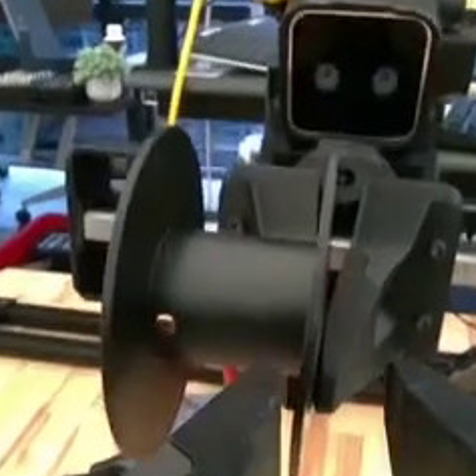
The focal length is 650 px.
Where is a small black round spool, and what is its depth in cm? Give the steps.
Location: (211, 294)
Endpoints: (105, 289), (323, 306)
Apparent size = sqrt((323 - 105)^2 + (306 - 289)^2) = 219 px
Physical size: about 4.8 cm
Distance = focal length * physical size / apparent size = 650 * 4.8 / 219 = 14.2 cm
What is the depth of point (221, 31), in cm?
103.8
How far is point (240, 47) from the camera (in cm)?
98.7
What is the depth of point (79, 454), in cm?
54.0
